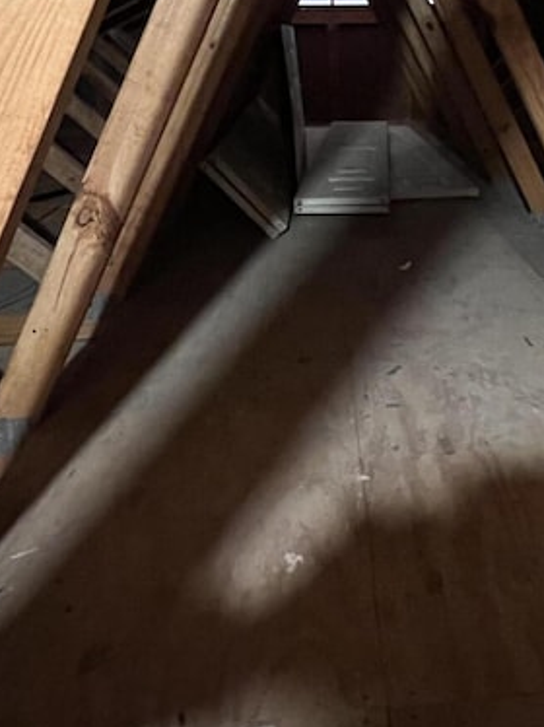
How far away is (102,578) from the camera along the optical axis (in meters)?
1.59

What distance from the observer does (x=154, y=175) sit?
2361 mm

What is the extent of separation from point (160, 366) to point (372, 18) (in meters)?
7.56

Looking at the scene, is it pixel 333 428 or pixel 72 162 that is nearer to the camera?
pixel 333 428

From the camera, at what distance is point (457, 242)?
3374mm

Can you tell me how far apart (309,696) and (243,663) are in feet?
0.45

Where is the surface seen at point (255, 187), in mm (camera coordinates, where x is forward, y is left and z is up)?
(3719, 93, 970)

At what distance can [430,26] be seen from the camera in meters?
3.93

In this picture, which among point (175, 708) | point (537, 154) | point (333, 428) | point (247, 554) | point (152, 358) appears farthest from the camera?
point (537, 154)

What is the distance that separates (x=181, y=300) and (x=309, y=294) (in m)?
0.52

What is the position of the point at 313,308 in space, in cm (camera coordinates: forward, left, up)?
(277, -17, 24)

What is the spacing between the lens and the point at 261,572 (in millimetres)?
1547

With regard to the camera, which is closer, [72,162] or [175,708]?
[175,708]

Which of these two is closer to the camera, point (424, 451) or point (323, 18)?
point (424, 451)

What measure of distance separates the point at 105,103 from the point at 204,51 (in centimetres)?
307

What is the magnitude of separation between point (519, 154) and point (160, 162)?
6.50ft

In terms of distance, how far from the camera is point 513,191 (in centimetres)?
413

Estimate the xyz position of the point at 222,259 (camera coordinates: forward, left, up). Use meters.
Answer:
(3.39, 0.23, 0.52)

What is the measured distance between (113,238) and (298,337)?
97cm

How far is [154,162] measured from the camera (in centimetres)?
233

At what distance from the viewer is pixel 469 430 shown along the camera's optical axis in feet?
6.26

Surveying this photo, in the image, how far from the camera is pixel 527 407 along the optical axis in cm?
198

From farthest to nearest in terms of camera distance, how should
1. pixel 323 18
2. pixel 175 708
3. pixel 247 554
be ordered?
pixel 323 18, pixel 247 554, pixel 175 708
